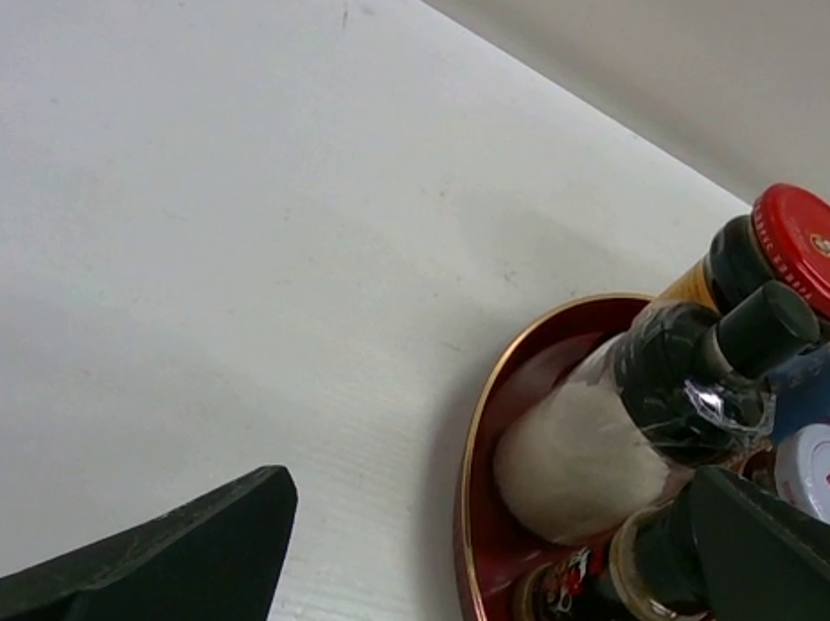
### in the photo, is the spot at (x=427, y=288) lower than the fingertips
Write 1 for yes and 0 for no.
0

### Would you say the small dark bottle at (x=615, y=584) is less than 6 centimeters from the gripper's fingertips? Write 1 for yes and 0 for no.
0

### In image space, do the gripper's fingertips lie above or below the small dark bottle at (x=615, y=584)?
above

